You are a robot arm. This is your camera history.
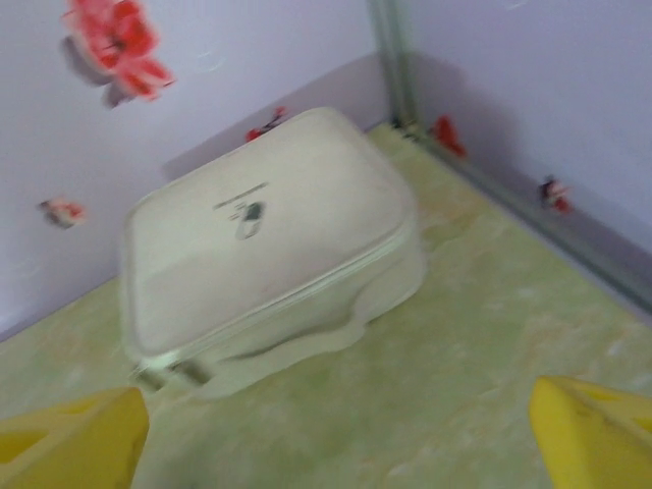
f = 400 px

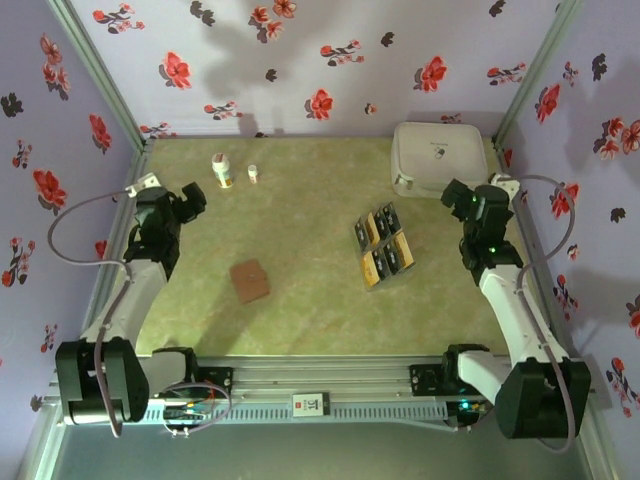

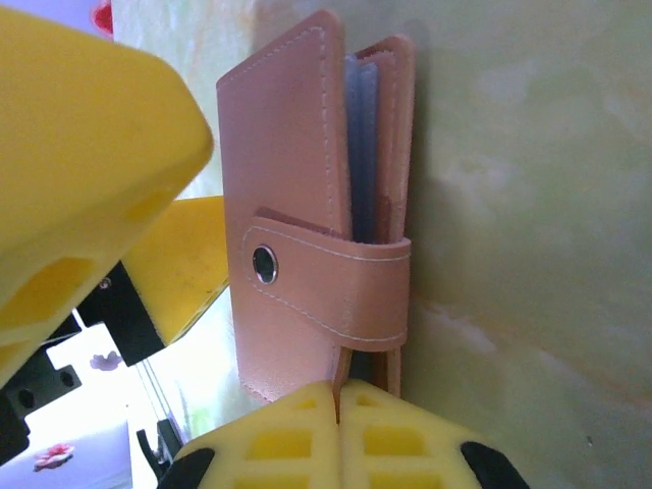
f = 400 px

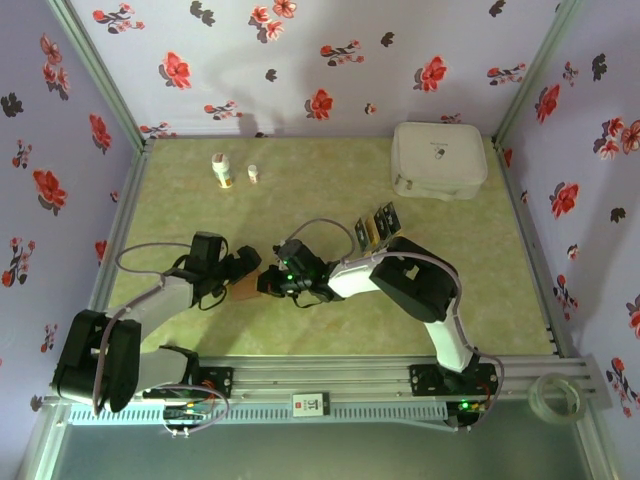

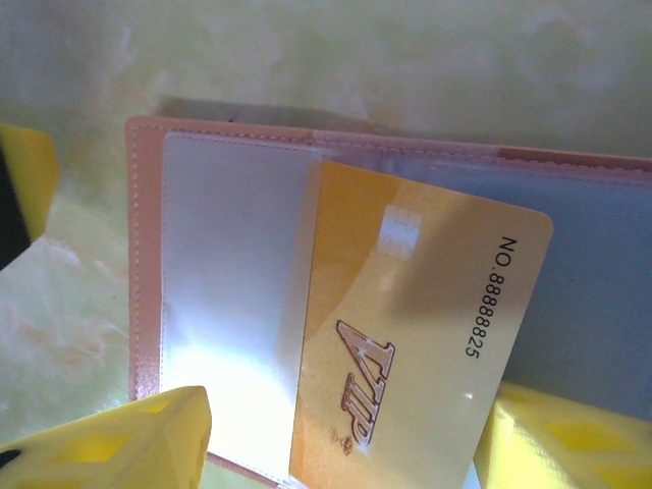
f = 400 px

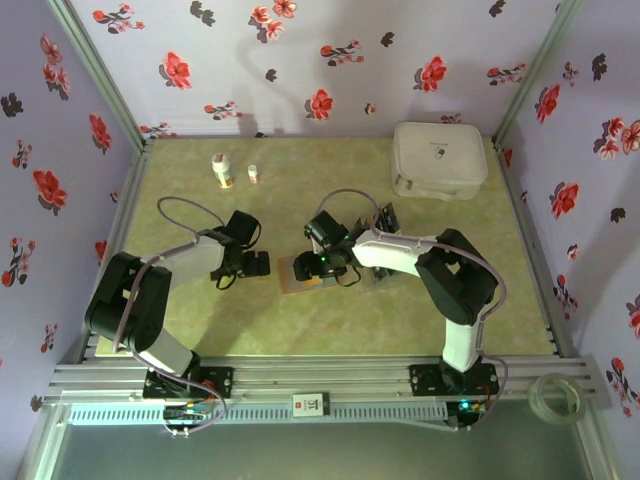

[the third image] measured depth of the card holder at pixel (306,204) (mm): 85
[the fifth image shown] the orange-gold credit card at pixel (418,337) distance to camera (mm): 83
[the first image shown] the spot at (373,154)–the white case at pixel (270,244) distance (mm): 123
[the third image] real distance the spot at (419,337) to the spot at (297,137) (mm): 53
